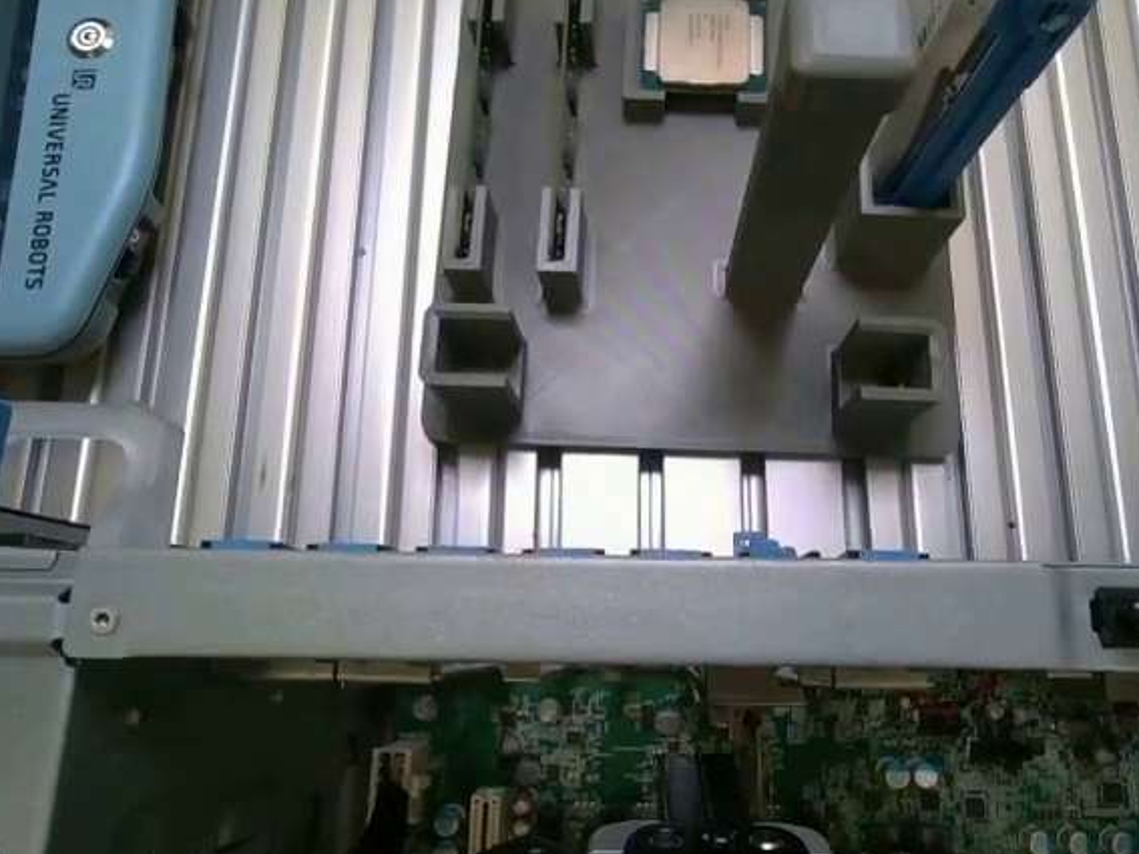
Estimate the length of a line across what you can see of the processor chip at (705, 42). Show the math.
Actual size ≈ 4.4 cm
Edge pixels: (647, 42), (752, 42)
Apparent size = 752 - 647 = 105 px
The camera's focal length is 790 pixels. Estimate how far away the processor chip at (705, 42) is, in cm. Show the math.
Distance from the camera = focal length × actual size / apparent size = 790 × 4.4 / 105 = 33.1 cm
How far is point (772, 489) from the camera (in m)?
0.306
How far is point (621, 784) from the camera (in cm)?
26.2
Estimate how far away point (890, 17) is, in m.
0.181
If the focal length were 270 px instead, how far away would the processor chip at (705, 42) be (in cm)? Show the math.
Distance from the camera = focal length × actual size / apparent size = 270 × 4.4 / 105 = 11.3 cm
